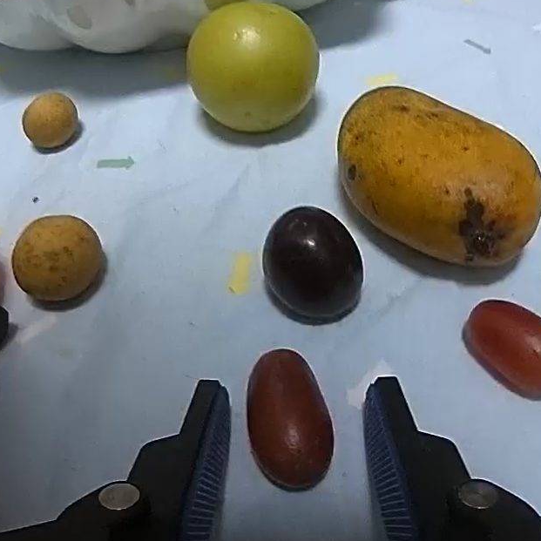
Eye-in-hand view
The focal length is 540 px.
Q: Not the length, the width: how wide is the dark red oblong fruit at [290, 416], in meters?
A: 0.019m
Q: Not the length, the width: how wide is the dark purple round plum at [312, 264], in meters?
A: 0.026m
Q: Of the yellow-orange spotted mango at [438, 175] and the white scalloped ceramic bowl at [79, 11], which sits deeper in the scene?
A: the white scalloped ceramic bowl
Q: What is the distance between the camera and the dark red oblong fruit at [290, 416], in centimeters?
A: 11.2cm
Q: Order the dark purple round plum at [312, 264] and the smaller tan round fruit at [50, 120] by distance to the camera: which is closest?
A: the dark purple round plum
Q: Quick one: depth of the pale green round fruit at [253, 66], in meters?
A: 0.168m
